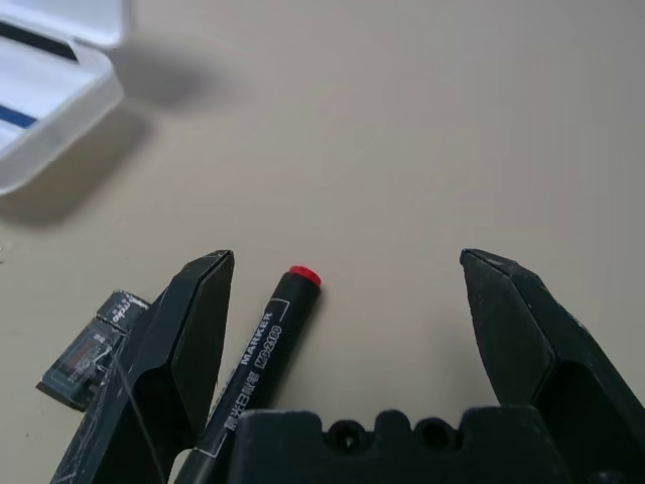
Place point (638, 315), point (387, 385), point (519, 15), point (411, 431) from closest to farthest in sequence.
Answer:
point (411, 431) < point (387, 385) < point (638, 315) < point (519, 15)

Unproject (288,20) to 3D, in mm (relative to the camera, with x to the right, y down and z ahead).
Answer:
(-21, -163, 291)

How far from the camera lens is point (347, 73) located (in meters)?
0.27

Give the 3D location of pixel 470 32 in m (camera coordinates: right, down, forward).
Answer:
(0.128, -0.175, 0.329)

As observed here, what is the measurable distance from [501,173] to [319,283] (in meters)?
0.15

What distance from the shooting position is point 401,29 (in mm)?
312

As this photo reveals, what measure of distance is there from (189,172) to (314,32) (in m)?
0.16

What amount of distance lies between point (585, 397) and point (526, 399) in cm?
1.2

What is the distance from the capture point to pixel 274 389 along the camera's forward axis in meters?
0.15

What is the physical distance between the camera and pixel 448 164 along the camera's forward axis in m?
0.24

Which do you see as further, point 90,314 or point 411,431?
point 90,314

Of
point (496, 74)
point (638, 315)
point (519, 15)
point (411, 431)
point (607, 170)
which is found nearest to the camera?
point (411, 431)

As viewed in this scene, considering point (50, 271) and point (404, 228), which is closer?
point (50, 271)

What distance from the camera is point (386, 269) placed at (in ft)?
0.65

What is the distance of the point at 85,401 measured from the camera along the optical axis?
13.7cm

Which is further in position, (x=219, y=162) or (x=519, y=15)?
(x=519, y=15)

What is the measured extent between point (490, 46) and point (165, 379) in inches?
13.94

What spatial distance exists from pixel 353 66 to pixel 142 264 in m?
0.20

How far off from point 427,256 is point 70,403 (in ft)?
0.54

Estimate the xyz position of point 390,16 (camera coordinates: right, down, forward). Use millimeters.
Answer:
(60, -183, 319)

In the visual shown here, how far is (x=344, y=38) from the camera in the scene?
29.1 centimetres

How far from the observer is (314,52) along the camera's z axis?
276 mm

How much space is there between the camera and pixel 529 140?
0.885ft
